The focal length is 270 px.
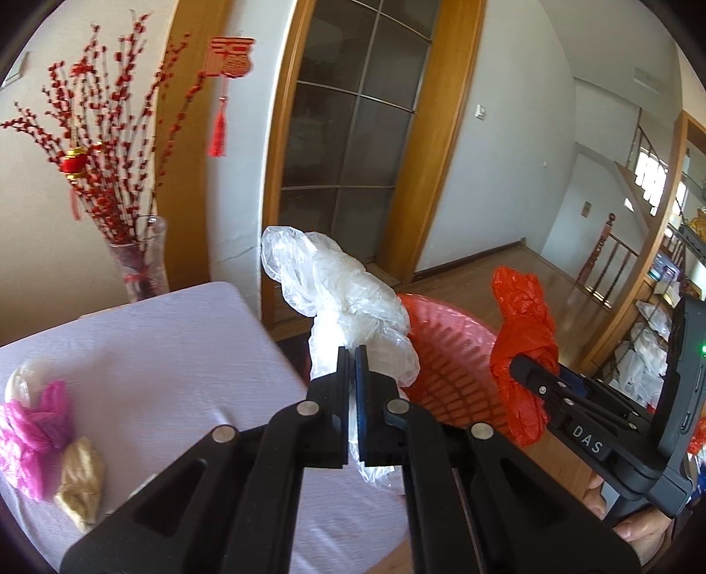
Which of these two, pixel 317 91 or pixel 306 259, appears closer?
pixel 306 259

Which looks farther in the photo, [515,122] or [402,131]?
[515,122]

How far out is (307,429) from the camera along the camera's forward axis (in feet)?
0.235

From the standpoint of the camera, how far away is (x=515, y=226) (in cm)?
271.5

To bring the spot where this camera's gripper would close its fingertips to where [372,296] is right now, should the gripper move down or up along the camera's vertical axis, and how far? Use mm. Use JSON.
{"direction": "up", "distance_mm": 30}

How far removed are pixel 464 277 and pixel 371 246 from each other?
855 millimetres

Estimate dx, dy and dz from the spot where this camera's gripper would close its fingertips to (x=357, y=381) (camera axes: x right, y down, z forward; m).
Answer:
(0.003, 0.000, -0.034)

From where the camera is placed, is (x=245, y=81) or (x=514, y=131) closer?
(x=245, y=81)

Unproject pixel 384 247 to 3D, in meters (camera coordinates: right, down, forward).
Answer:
(0.232, -0.282, 1.824)

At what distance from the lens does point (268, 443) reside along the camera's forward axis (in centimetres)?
6.1

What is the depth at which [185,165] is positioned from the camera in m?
0.609

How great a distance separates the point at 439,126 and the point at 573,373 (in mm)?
1498

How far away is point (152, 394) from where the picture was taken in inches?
8.06

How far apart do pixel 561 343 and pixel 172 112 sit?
2627mm

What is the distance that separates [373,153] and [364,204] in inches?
12.47

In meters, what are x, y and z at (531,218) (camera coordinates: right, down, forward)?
(2.445, -0.950, 2.996)

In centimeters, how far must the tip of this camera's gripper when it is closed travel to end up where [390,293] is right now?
4.0

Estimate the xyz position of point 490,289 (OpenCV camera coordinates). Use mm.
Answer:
(1157, 8, 2034)

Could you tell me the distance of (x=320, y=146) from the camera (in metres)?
1.173

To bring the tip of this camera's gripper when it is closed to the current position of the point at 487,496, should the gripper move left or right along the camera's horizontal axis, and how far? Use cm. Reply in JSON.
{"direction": "right", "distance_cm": 3.3}

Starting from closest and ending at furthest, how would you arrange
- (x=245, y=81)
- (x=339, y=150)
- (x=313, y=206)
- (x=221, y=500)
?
1. (x=221, y=500)
2. (x=245, y=81)
3. (x=339, y=150)
4. (x=313, y=206)

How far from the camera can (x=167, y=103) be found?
46.8 cm

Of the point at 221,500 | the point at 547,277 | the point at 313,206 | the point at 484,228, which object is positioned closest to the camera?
the point at 221,500

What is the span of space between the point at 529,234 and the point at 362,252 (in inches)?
119.09

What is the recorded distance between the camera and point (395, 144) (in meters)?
1.438

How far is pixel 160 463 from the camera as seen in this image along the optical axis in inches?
6.00

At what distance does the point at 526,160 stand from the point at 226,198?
2616 millimetres
